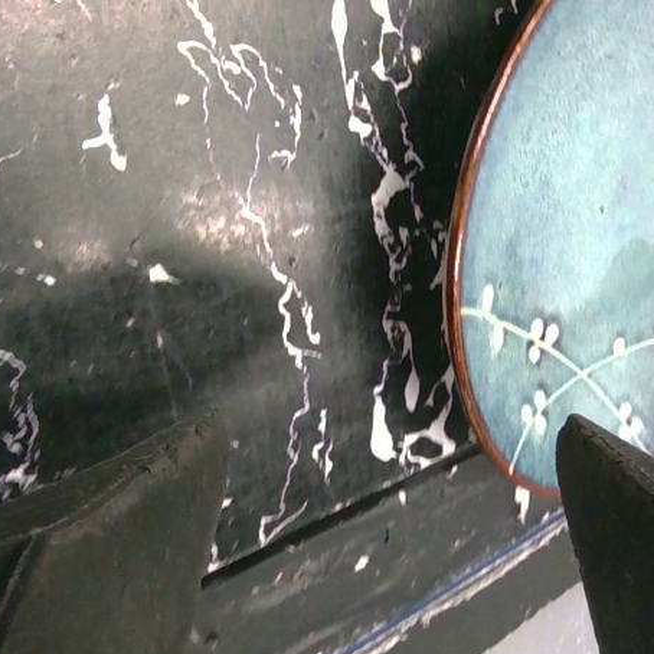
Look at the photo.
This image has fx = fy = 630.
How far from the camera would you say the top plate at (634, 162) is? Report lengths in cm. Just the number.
23.4
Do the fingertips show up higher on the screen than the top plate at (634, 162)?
no
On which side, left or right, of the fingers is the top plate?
right
